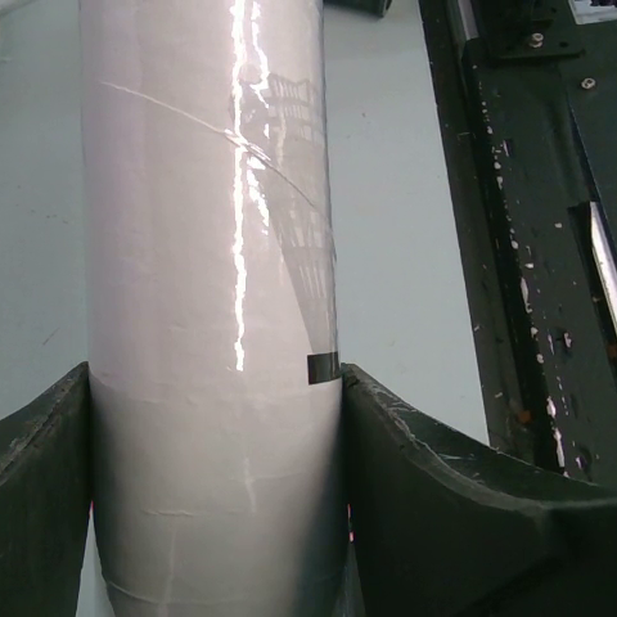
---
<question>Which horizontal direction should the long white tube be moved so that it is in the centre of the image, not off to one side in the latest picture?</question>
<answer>right</answer>
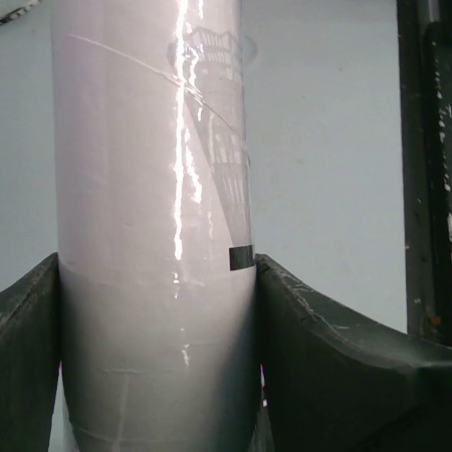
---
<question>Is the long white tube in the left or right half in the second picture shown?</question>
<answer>left</answer>
